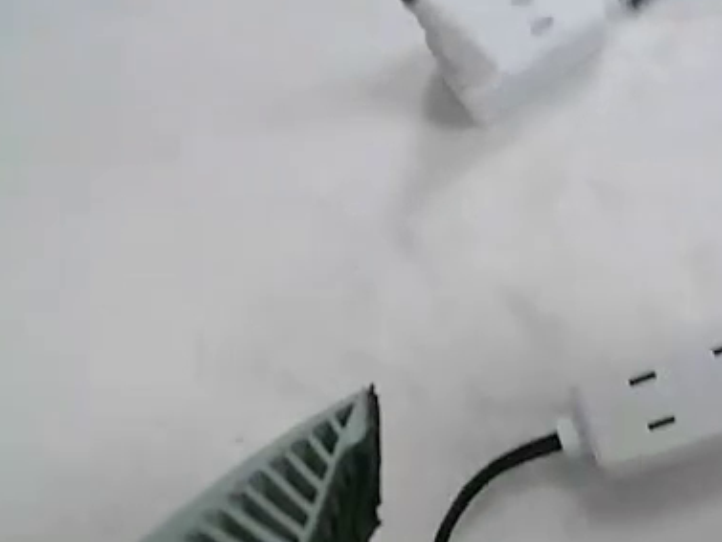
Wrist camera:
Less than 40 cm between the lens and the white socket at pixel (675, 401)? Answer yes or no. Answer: yes
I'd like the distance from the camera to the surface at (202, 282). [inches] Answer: approximately 11.0 in
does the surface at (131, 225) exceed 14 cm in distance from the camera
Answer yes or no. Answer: yes
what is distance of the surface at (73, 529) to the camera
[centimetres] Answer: approximately 27.3 cm
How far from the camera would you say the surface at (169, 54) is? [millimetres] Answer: approximately 310 mm
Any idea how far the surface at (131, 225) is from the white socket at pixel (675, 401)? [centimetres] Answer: approximately 18.1 cm
